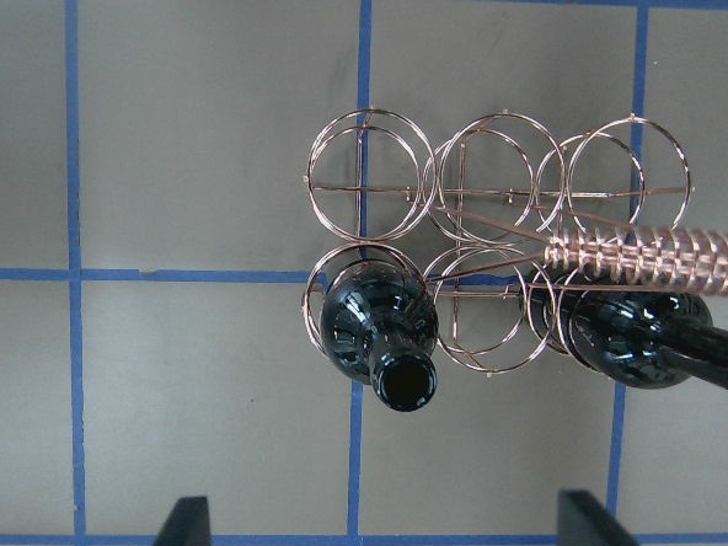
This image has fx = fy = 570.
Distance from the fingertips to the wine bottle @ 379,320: 163 mm.
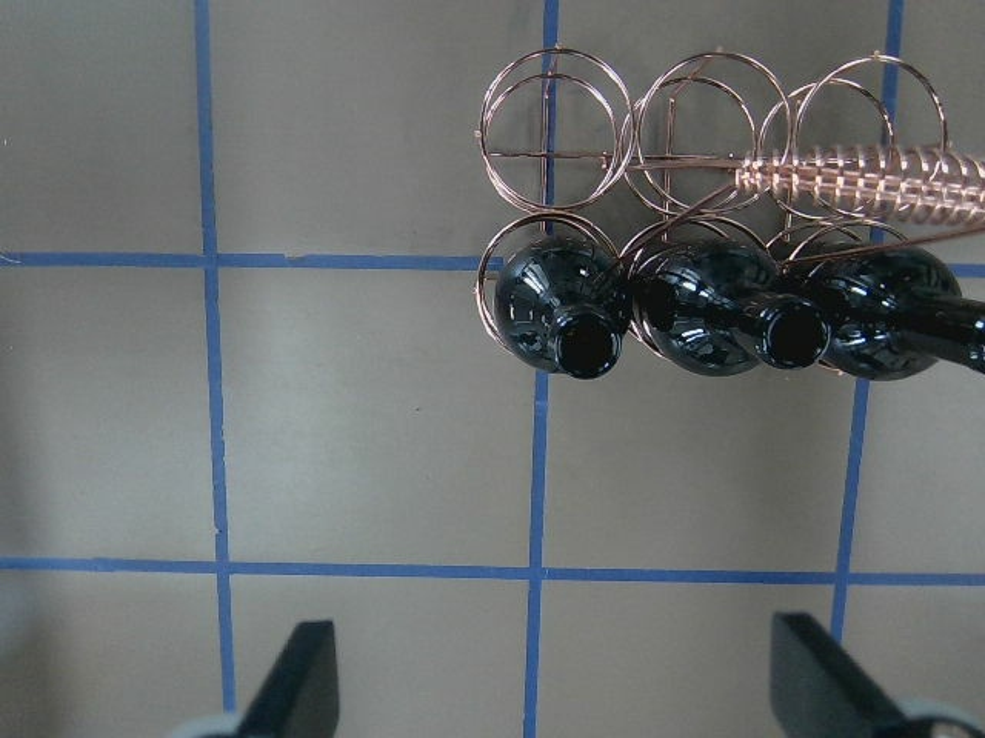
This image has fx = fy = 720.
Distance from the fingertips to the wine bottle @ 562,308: 166 mm.
